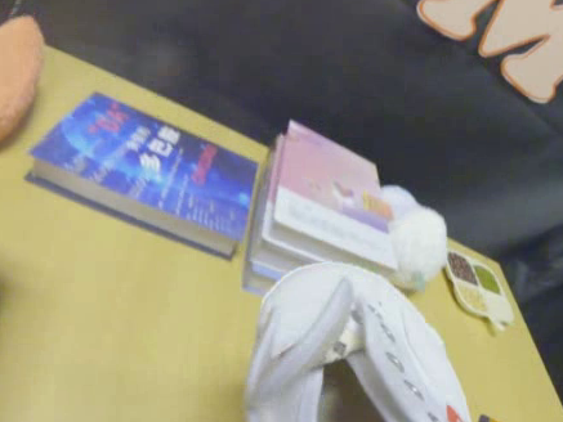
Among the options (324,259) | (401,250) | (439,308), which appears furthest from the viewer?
(439,308)

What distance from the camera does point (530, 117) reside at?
0.721 meters

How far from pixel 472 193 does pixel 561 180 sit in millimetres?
215

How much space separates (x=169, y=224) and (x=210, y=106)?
1.313 feet

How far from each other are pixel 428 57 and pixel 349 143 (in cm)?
23.8

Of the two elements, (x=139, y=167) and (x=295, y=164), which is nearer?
(x=139, y=167)

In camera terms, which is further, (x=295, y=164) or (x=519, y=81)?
(x=519, y=81)

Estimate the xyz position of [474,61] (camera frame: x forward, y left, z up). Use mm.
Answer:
(670, -315, 325)

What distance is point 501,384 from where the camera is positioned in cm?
51.5

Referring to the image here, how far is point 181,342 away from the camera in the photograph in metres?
0.388

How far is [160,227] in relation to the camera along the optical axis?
0.460m

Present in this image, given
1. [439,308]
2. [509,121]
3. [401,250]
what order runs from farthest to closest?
[509,121]
[439,308]
[401,250]

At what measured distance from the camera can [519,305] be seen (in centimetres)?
99.7

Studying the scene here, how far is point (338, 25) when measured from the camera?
26.20 inches

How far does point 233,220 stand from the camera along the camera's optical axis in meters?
0.494

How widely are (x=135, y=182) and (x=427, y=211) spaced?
38.7cm

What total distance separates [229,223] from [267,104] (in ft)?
1.220

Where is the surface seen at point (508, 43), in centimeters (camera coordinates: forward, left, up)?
(63.6, -36.5, 36.8)

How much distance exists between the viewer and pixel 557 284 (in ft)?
3.104

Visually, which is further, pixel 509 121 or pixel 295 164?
pixel 509 121

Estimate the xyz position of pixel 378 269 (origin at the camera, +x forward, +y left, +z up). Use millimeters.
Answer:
(475, -111, -78)

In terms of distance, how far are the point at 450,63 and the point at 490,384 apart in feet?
2.062

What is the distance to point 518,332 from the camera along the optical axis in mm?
647
